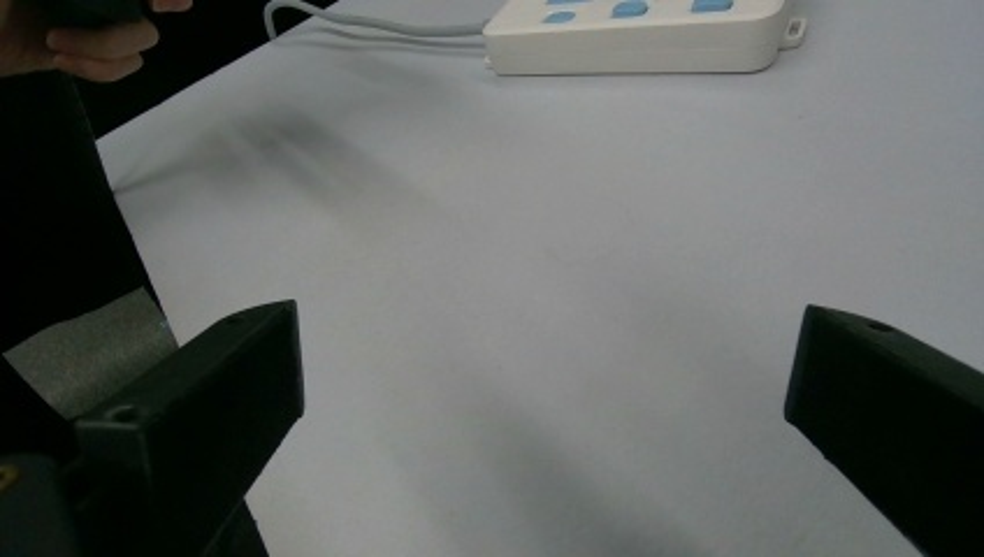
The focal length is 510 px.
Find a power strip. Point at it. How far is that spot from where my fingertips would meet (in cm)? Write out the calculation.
Where the fingertips would meet: pixel (531, 307), depth ~ 11.2 cm
Power strip: pixel (551, 38), depth ~ 28.6 cm
Ahead = object depth - fingertip depth = 28.6 - 11.2 = 17.4 cm
Right of the fingertips ~ 2.5 cm
Down from the fingertips ~ -14.3 cm
Total distance = sqrt(ahead**2 + right**2 + down**2) = sqrt(17.4**2 + 2.5**2 + (-14.3)**2) = 22.7 cm
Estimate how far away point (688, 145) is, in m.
0.230
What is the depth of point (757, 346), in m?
0.159
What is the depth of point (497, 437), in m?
0.167
